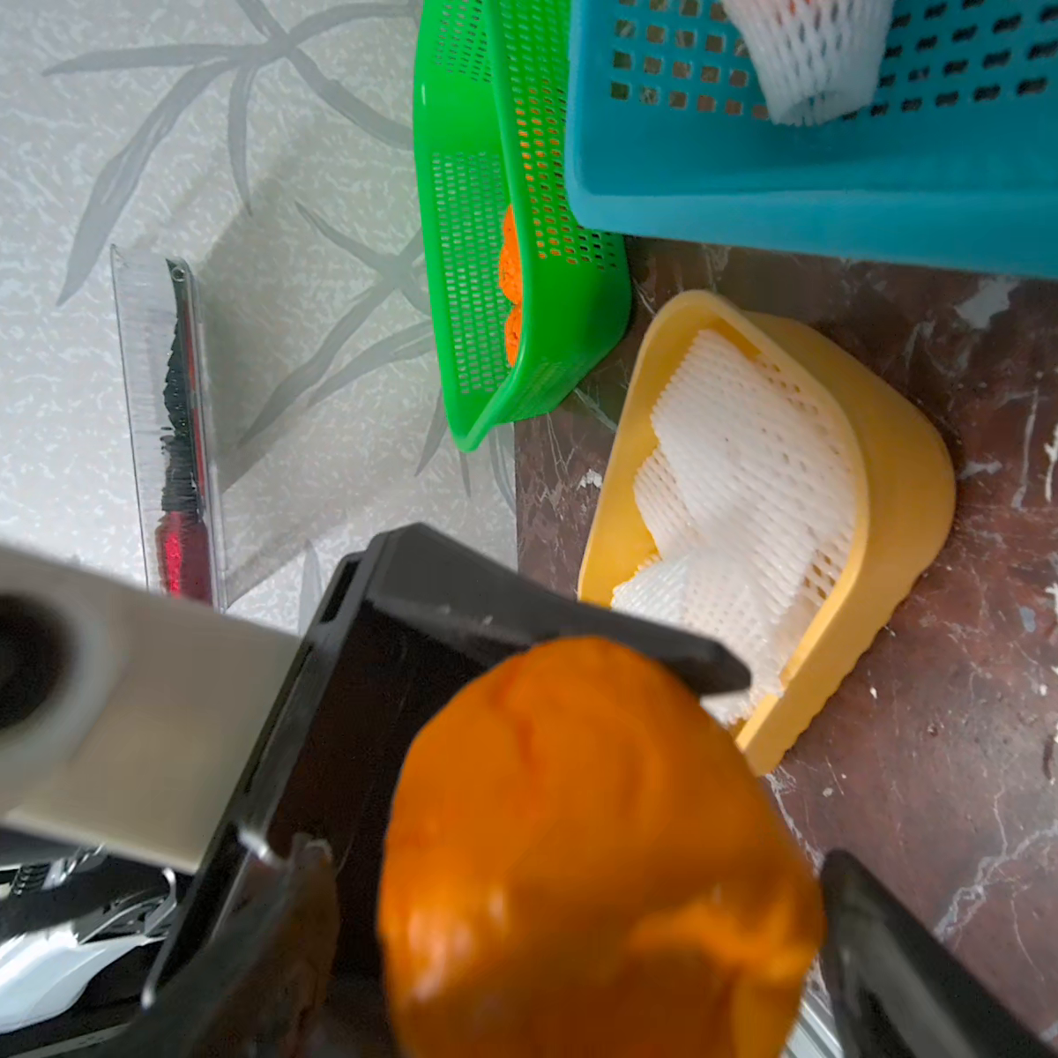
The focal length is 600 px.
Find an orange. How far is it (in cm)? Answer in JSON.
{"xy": [601, 905], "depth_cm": 7.1}
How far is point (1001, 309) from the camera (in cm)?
21.1
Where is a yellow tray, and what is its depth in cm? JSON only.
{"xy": [901, 465], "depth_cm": 20.4}
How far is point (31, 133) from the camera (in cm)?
54.7
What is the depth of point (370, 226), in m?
0.672
